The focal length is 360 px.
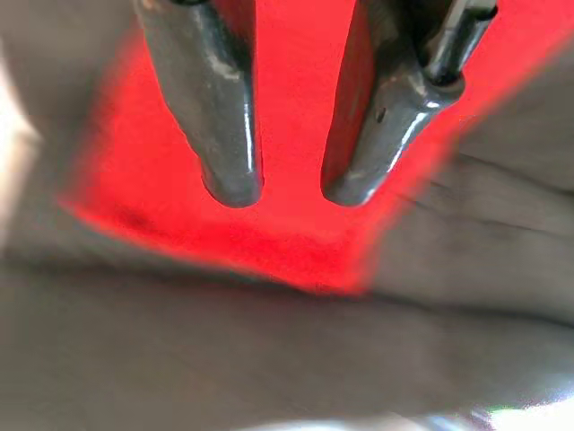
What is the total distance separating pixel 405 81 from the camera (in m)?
0.06

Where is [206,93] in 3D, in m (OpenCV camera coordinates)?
(-0.013, -0.019, 0.057)

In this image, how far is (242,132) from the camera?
6.5cm

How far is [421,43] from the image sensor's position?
2.26 inches

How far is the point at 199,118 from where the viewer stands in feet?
0.20

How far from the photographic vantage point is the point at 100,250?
0.39 metres

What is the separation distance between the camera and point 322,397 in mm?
455

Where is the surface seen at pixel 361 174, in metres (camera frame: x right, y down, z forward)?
(0.016, -0.009, 0.077)

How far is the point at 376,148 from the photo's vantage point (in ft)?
0.22

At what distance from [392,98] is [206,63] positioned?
3.0 cm

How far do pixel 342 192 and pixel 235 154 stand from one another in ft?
0.10

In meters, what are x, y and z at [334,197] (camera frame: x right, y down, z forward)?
(0.012, -0.004, 0.091)

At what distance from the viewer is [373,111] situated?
63mm

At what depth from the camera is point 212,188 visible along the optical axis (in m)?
0.09

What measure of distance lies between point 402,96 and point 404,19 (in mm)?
13
